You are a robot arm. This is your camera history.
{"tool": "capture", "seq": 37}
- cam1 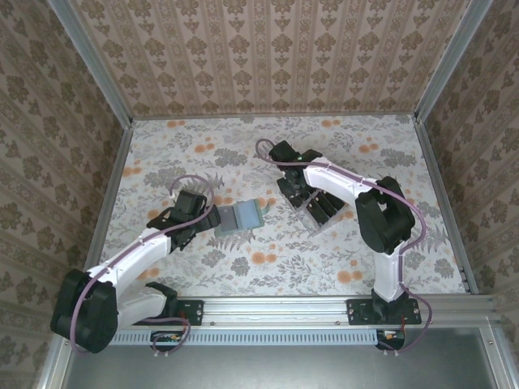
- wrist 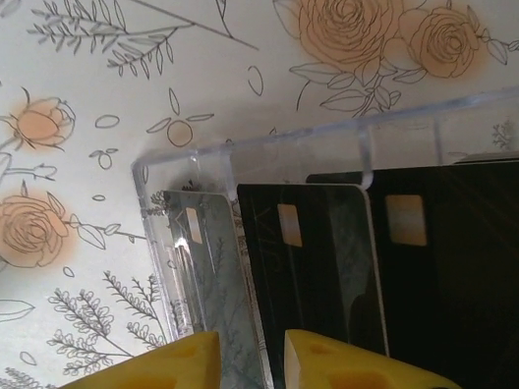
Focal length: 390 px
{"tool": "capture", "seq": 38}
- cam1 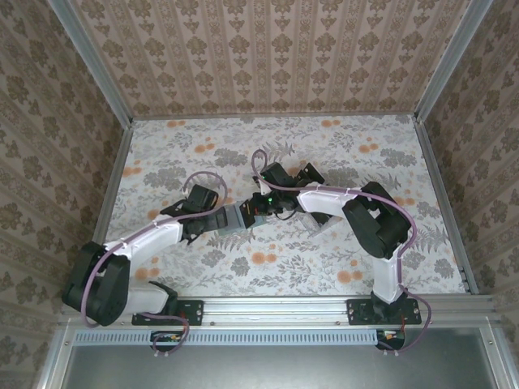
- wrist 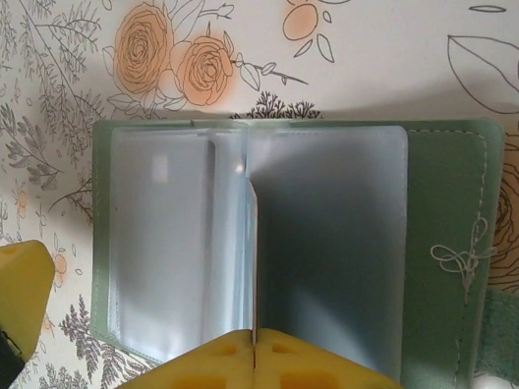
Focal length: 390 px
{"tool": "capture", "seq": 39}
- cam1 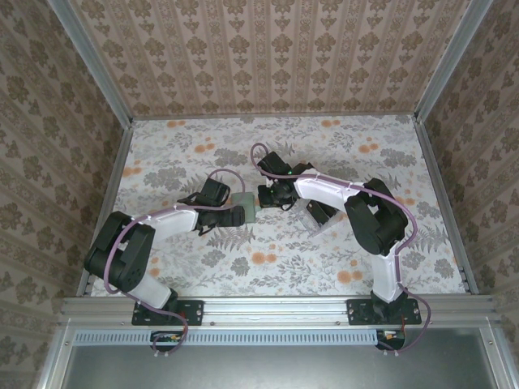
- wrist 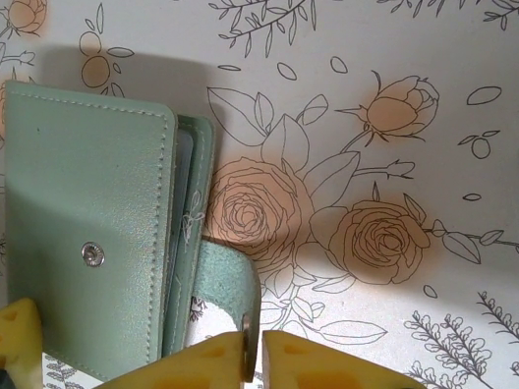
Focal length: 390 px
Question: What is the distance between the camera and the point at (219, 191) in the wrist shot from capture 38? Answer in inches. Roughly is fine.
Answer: About 5 in from the camera.

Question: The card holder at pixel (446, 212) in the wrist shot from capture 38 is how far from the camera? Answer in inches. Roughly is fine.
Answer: 4 in from the camera.

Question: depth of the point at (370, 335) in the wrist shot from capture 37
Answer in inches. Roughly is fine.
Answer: I'd say 3 in.

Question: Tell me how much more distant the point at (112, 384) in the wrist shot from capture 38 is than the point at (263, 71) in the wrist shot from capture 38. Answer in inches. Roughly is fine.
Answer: Looks like 2 in.

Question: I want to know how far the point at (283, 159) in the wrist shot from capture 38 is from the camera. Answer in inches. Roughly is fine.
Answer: About 5 in from the camera.

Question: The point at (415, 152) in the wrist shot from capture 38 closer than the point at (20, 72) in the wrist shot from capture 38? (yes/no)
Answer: yes

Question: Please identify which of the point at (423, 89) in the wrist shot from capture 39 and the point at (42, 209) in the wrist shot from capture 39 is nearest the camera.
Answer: Closer: the point at (423, 89) in the wrist shot from capture 39

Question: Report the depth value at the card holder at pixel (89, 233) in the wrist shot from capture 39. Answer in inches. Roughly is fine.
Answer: Estimated at 5 in.

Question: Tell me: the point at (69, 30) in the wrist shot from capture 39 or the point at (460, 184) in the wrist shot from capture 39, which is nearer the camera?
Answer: The point at (460, 184) in the wrist shot from capture 39, by the look of it.

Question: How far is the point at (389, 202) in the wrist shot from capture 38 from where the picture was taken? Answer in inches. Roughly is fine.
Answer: Looks like 4 in.

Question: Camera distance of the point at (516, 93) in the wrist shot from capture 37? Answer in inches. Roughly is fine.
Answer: The point at (516, 93) in the wrist shot from capture 37 sits about 6 in away.

